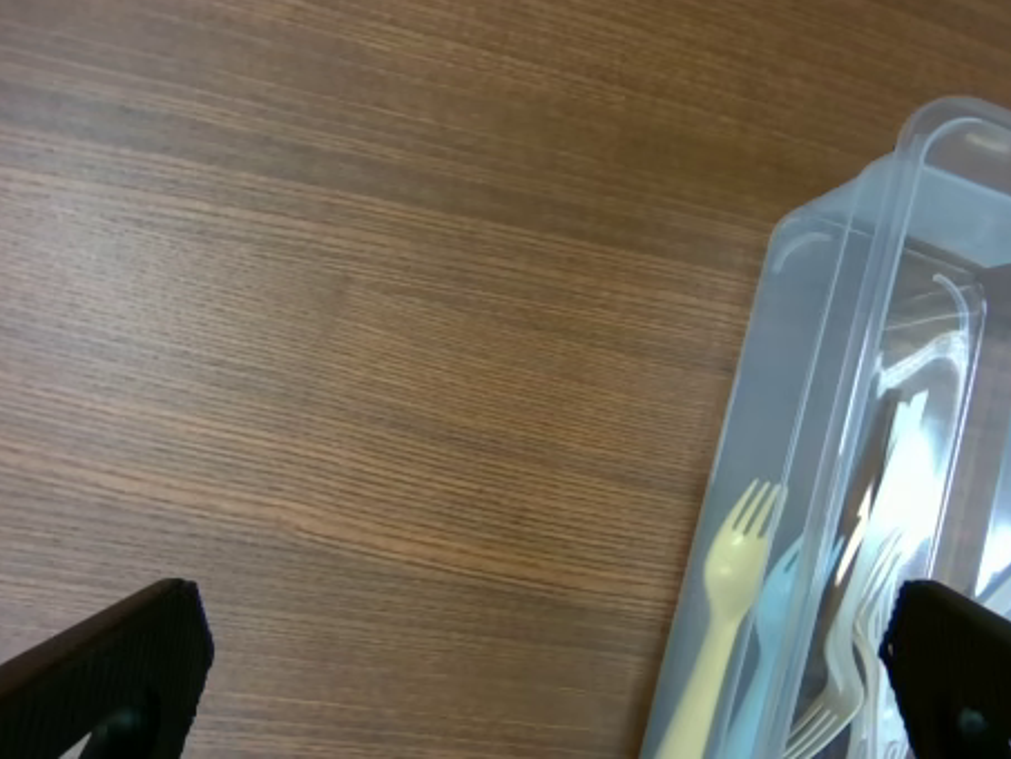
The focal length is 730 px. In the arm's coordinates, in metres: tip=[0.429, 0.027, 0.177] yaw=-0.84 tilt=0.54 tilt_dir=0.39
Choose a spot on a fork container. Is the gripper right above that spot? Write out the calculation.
Fork container: pixel (958, 402)
Where the gripper would land: (456, 471)
Offset right in the picture ≈ 0.224 m
Offset up in the picture ≈ 0.027 m
Picture right, in the arm's axes = (cos(yaw), sin(yaw)) = (cos(-0.84), sin(-0.84)) = (0.667, -0.745)
Picture up, in the arm's axes = (-sin(yaw), cos(yaw)) = (0.745, 0.667)
Move = offset right × picture right + offset up × picture up = 0.224 × (0.667, -0.745) + 0.027 × (0.745, 0.667) = (0.170, -0.149) m
Goal = tip + move = (0.429, 0.027) + (0.170, -0.149) = (0.599, -0.122) m
Length of the move = √(0.170² + (-0.149)²) = 0.226 m
Lined up (within 0.02 m)? 0.226 ≥ 0.02, so no
